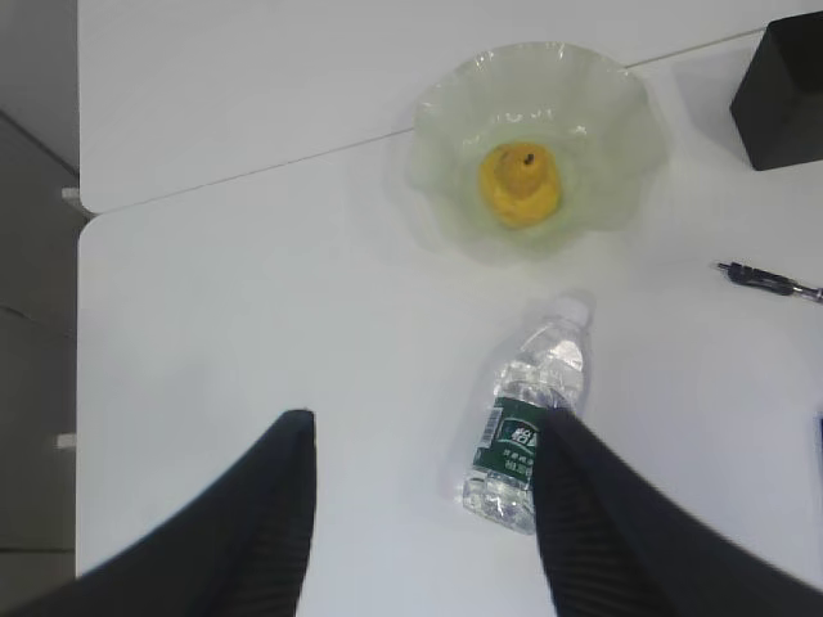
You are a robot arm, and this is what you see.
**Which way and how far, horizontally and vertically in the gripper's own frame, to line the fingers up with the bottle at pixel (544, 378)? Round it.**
Move the gripper 0.09m to the right and 0.16m down.

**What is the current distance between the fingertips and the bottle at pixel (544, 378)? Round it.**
My estimate: 0.37m.

